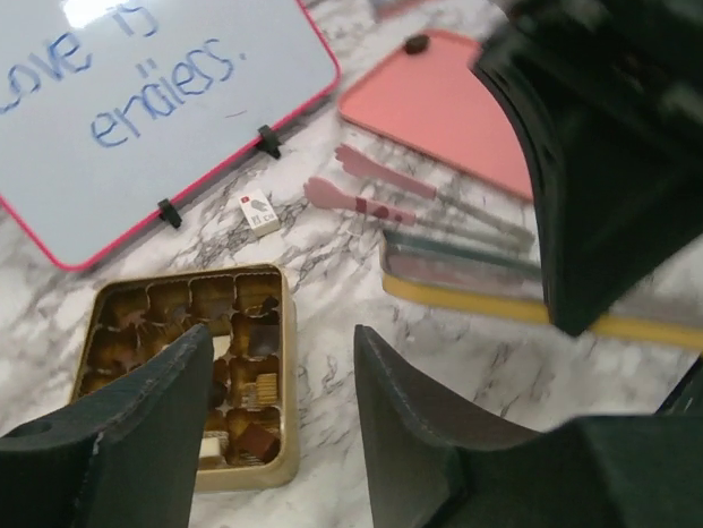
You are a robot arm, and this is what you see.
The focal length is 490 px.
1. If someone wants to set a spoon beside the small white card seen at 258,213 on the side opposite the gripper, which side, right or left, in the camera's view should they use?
left
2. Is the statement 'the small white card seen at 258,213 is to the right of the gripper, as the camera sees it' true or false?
false
